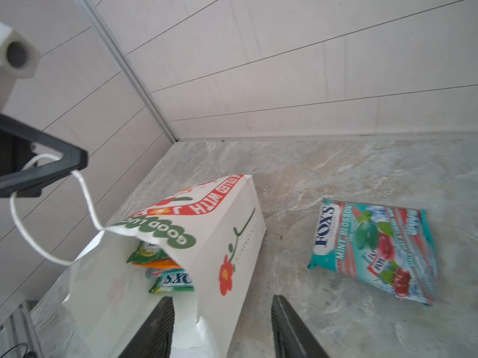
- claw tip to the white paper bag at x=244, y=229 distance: 8.2 inches
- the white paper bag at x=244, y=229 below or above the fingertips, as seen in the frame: above
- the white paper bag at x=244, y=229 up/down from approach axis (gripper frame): 3.7 inches down
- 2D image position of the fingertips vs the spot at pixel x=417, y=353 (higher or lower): higher
